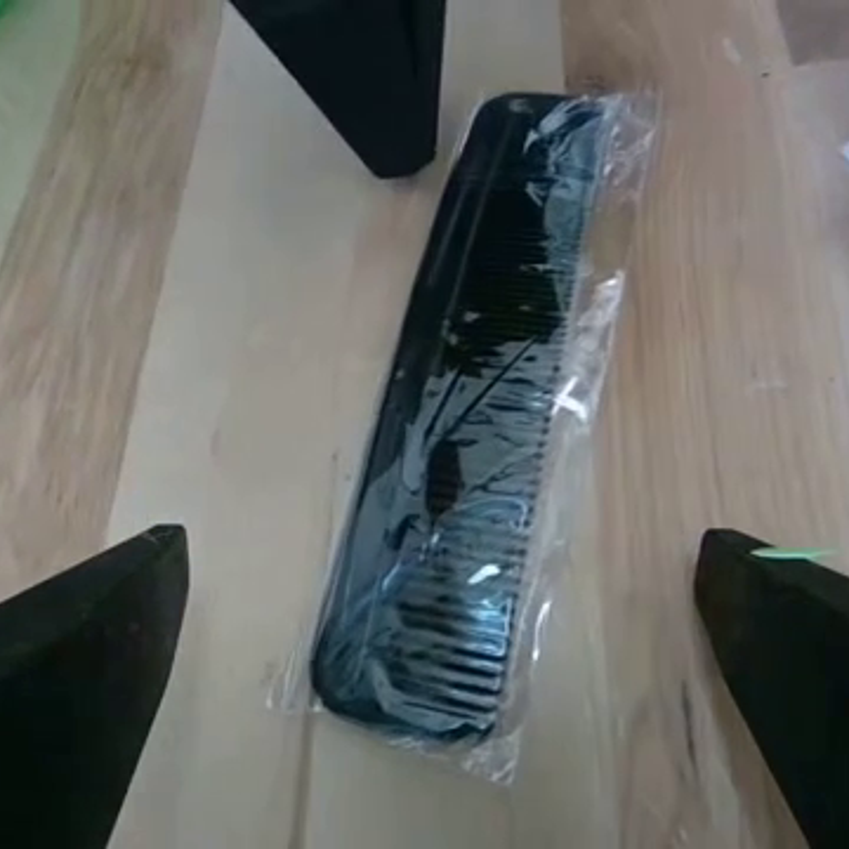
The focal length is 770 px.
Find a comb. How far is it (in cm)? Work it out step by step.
Position in the image: (479, 425)
Opposite edges: (383, 392), (589, 444)
Apparent size = sqrt((589 - 383)^2 + (444 - 392)^2) = 212 px
True size: about 3.7 cm
Depth = focal length * true size / apparent size = 770 * 3.7 / 212 = 13.4 cm
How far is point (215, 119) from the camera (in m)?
0.19
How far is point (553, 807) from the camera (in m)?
0.10
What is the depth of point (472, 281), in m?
0.14
